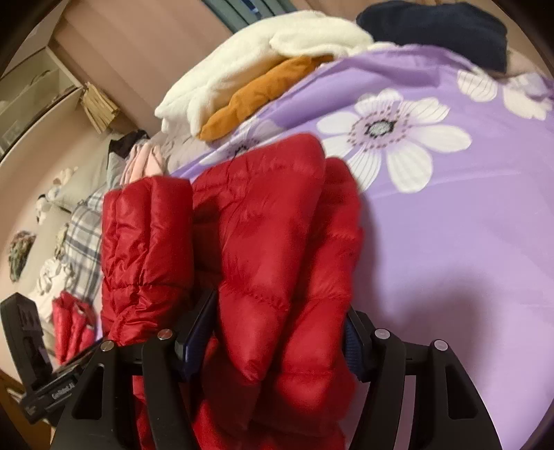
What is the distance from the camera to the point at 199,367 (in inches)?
2.82

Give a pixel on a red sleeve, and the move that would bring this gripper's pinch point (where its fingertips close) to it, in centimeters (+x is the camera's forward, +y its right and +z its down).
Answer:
[145,249], offset (-3.0, -7.1, -3.1)

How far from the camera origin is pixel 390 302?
0.380ft

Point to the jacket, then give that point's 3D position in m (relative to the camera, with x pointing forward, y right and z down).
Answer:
(277,242), at (0.089, 0.000, 0.001)

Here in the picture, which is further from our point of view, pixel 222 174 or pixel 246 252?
pixel 222 174

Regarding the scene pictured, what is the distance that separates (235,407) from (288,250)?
71 millimetres

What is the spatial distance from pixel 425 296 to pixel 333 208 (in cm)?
7.8

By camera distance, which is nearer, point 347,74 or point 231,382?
point 231,382

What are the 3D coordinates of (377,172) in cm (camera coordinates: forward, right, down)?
(17.5, 9.2, -6.1)

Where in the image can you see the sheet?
[467,242]

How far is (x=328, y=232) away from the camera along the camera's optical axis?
0.106 metres

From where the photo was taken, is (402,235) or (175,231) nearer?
(175,231)

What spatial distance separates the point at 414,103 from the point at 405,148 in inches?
3.96

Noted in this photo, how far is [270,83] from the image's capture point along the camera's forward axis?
285 millimetres

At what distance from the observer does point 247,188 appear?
121 millimetres

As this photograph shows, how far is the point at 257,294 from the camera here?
0.085 metres

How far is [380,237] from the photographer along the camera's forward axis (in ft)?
0.468

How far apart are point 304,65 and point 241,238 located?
31.4 centimetres

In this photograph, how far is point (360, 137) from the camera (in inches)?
8.48

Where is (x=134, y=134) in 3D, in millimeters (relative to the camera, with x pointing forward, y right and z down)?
(917, -809, -597)
